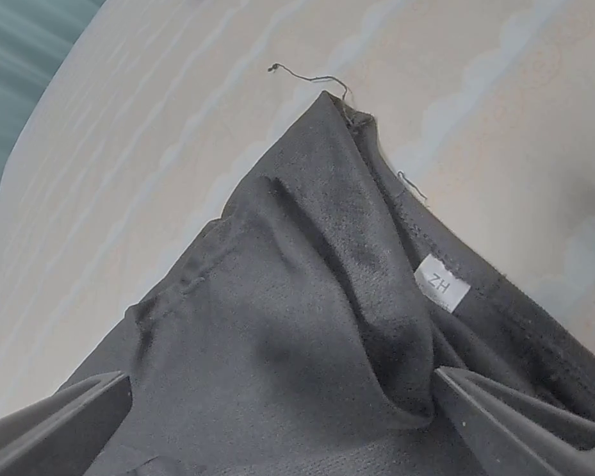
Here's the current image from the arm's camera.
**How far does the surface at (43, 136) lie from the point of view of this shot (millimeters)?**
620 mm

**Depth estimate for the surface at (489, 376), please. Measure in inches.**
3.8 in

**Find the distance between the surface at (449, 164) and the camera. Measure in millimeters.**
128 mm

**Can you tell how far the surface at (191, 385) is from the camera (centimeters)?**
15.6 cm

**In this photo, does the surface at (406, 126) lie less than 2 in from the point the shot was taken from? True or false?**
false

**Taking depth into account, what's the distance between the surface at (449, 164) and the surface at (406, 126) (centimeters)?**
2.8 cm

